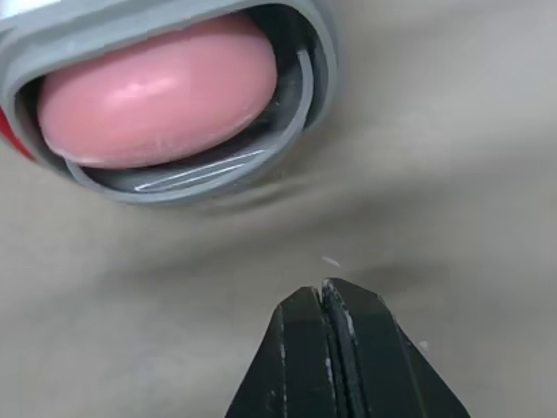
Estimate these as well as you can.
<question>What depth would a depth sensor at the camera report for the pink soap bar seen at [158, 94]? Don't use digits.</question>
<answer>one hundred millimetres</answer>
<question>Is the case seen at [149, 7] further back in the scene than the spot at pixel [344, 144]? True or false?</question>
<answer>false</answer>
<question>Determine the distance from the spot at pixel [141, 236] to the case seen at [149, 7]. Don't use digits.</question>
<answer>fifty-eight millimetres</answer>
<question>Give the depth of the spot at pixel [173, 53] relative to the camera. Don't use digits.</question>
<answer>one hundred millimetres</answer>
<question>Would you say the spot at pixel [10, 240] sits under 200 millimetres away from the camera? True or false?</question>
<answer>true</answer>
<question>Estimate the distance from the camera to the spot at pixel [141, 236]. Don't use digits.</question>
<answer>one hundred thirty-five millimetres</answer>
